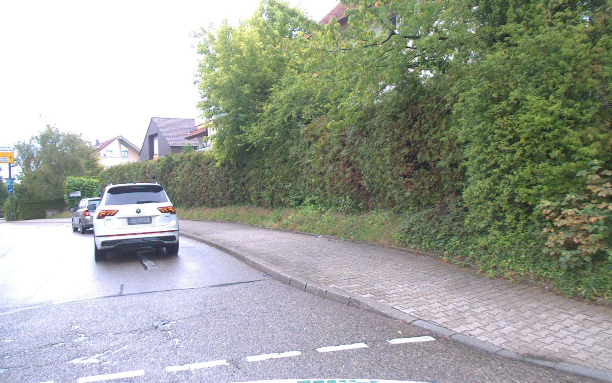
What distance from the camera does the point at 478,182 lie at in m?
7.72

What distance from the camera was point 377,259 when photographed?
8.89 metres

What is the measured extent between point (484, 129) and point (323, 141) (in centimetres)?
715

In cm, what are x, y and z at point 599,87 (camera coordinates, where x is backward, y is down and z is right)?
(-651, -122, 365)

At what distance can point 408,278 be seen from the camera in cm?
746

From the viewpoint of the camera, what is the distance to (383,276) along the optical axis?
756cm

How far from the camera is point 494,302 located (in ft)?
20.3

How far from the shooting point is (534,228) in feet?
23.1

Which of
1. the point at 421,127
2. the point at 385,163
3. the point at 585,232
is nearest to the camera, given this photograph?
the point at 585,232

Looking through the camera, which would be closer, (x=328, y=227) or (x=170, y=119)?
(x=328, y=227)

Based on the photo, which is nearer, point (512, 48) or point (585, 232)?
point (585, 232)

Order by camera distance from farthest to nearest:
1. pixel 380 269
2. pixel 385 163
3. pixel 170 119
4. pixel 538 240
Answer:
pixel 170 119, pixel 385 163, pixel 380 269, pixel 538 240

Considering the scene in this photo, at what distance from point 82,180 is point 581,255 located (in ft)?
148

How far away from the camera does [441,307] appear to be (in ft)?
20.1

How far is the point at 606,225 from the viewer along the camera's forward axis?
21.6ft

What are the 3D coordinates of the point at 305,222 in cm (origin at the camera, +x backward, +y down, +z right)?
(-1476, 94, -16)

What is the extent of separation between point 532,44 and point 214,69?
14484 millimetres

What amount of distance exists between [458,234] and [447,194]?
4.10ft

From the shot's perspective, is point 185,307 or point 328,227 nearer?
point 185,307

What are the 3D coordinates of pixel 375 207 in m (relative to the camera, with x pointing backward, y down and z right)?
(-12.32, 0.44, 1.55)

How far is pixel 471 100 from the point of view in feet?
24.4

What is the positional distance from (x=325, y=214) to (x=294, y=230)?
1014 mm

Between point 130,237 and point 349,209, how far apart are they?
536cm
